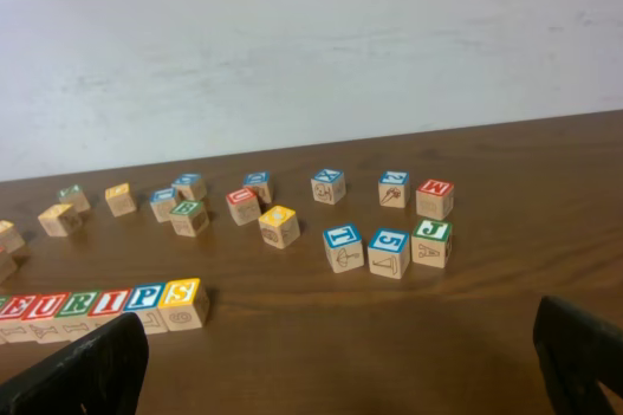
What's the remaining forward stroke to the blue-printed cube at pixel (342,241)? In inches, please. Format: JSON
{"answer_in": 9.0}
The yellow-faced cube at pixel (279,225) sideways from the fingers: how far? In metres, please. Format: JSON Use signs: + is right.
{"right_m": -0.052}
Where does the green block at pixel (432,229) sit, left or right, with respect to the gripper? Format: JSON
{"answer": "right"}
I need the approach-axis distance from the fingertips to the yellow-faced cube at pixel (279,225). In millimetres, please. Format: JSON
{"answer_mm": 269}
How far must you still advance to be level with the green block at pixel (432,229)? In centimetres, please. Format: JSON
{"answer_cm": 23.0}
